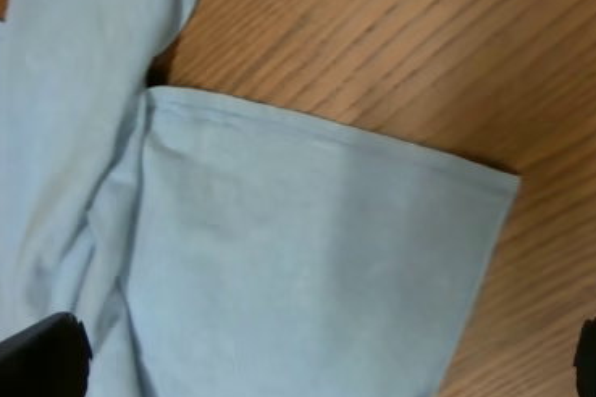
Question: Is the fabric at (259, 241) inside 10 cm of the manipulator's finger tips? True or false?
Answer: False.

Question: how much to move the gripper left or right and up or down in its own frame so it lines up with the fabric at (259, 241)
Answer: 4.0 cm left and 9.2 cm down.

